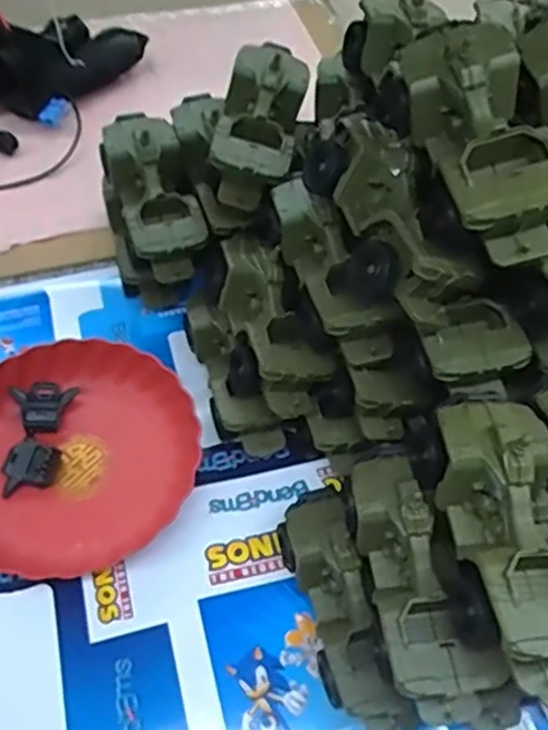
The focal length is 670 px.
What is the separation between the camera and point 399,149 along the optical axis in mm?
547

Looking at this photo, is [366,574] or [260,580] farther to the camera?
[260,580]

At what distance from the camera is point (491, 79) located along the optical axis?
494 millimetres

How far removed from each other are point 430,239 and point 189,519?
0.335 metres

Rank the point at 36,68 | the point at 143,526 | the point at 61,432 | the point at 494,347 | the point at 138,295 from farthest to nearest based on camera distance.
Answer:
1. the point at 36,68
2. the point at 138,295
3. the point at 61,432
4. the point at 143,526
5. the point at 494,347

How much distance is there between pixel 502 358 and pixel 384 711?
0.278m

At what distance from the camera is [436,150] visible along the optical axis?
1.723ft

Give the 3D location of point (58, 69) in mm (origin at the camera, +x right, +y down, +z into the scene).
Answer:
(-303, -415, 927)

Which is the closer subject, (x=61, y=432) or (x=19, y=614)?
(x=19, y=614)

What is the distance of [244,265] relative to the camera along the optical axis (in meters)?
0.643

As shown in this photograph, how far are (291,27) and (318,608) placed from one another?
919 mm

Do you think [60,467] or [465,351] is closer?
[465,351]

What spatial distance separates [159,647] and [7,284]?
1.507 feet

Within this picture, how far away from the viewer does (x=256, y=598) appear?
603 mm

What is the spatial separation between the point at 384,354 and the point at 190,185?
31.8 centimetres

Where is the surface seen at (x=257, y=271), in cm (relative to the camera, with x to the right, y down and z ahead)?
(-1.6, -8.9, 64.3)

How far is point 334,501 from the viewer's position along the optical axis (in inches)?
22.89

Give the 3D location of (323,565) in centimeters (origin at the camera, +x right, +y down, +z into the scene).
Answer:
(4.1, 16.9, 57.2)

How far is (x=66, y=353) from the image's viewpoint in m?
0.688

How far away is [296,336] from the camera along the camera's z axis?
0.610m

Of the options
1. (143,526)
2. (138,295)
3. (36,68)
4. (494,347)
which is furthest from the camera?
(36,68)

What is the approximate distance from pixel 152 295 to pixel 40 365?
14.5cm

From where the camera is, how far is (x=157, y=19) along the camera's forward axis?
1.087 m
